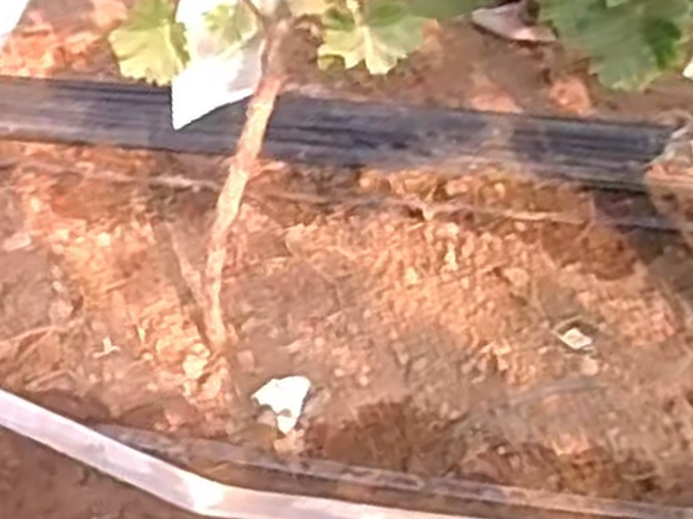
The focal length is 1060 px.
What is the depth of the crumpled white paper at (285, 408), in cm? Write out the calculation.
Edge pixels: (267, 416), (310, 380)
Physical span ≈ 10.0 cm
Span in pixels = sqrt((310 - 267)^2 + (416 - 380)^2) = 56 px
Distance from the camera = focal length * physical span / span in pixels = 1060 * 10.0 / 56 = 189.3 cm
